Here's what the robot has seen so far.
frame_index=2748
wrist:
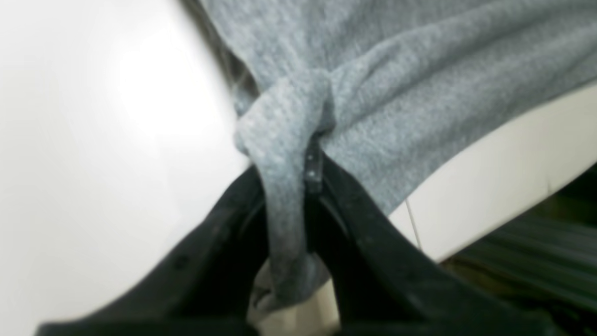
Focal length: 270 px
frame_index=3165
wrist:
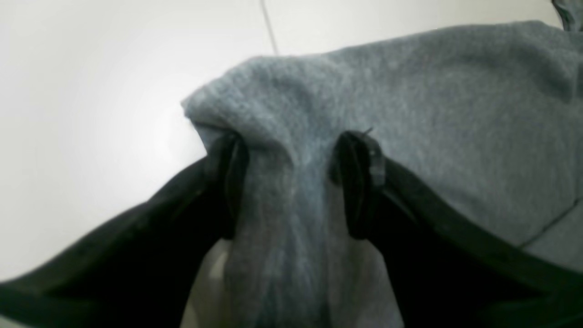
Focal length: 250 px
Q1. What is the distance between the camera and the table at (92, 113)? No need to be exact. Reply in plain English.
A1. I'd estimate 4 in.

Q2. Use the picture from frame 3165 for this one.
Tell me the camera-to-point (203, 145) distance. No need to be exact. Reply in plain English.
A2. 4 in from the camera.

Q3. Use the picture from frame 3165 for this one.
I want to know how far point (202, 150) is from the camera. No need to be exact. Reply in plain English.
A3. 4 in, roughly.

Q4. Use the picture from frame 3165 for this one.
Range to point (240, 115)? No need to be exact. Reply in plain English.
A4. Close to 4 in.

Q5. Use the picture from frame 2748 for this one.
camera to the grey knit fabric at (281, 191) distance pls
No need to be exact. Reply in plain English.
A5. Somewhere near 3 in.

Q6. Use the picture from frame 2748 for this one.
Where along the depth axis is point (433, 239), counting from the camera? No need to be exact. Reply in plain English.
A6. The camera is 7 in from point (433, 239).

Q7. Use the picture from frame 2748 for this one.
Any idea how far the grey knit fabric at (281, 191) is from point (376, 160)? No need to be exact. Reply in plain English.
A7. roughly 3 in

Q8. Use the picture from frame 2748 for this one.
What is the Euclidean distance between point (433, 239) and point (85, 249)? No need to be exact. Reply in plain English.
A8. Best guess: 8 in.

